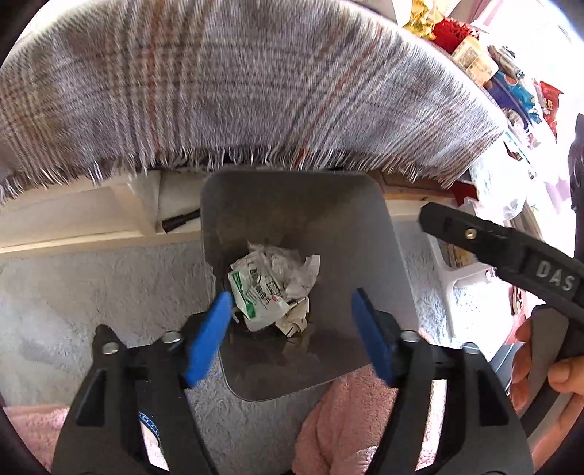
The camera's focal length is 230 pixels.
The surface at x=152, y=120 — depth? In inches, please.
By my estimate, the surface at x=152, y=120 is 4.5 inches from the camera.
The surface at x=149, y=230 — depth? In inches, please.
By my estimate, the surface at x=149, y=230 is 11.9 inches from the camera.
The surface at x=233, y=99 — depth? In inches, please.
By my estimate, the surface at x=233, y=99 is 4.8 inches from the camera.
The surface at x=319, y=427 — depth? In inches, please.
By my estimate, the surface at x=319, y=427 is 10.7 inches from the camera.
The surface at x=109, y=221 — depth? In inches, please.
By my estimate, the surface at x=109, y=221 is 10.4 inches from the camera.
